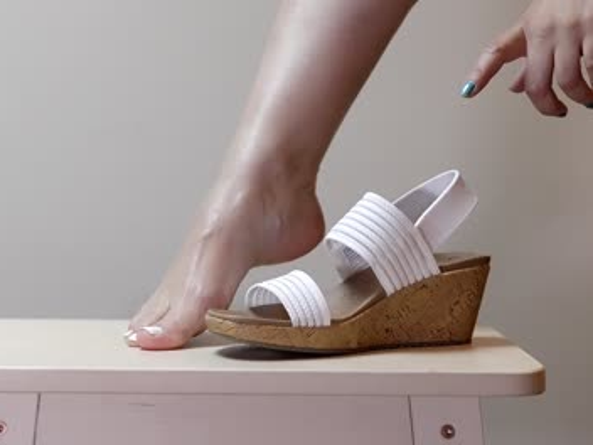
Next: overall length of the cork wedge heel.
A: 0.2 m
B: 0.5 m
A: 0.2 m
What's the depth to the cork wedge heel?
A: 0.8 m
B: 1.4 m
B: 1.4 m
